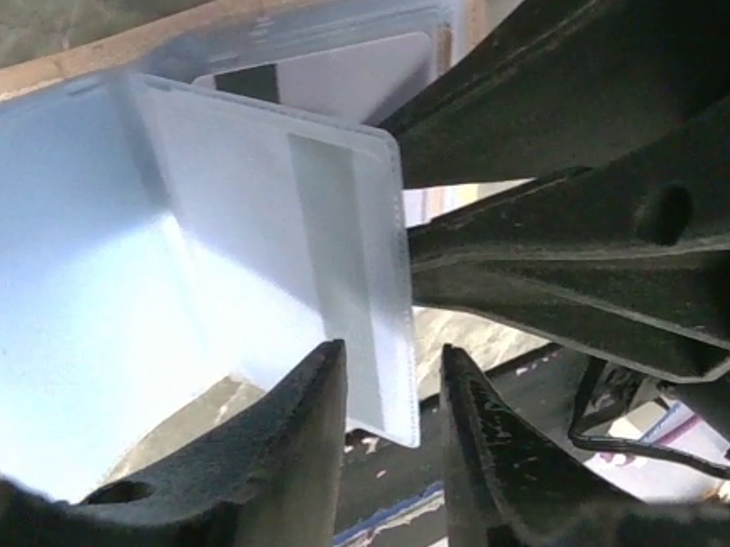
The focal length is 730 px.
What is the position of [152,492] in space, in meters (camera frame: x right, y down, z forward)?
(-0.022, 0.023, 0.077)

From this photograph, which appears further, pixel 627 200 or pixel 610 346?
pixel 610 346

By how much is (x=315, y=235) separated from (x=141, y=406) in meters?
0.072

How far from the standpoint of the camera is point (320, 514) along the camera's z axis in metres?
0.115

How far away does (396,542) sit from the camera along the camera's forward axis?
351mm

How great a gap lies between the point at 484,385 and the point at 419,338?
15.4 cm

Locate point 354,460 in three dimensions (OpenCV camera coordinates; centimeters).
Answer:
(-0.4, 7.4, 29.2)

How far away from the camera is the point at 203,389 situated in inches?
7.83

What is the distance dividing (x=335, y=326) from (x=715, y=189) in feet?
0.283

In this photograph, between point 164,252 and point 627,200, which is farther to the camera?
point 164,252

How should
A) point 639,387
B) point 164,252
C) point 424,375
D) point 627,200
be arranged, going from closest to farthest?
point 627,200 < point 164,252 < point 424,375 < point 639,387

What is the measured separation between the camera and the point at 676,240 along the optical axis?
0.311ft

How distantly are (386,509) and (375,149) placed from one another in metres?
0.245

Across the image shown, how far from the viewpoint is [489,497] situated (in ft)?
0.238

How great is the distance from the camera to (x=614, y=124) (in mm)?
145

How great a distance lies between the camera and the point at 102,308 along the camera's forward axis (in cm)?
16.2

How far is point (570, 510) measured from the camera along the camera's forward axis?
68mm

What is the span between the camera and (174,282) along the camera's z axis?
0.564 ft

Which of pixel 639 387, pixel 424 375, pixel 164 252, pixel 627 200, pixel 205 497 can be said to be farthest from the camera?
pixel 639 387

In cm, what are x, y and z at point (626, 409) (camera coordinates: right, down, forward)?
(14.8, 7.7, 40.4)

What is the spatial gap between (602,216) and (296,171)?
0.056m

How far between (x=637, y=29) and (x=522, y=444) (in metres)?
0.074

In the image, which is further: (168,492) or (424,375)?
(424,375)
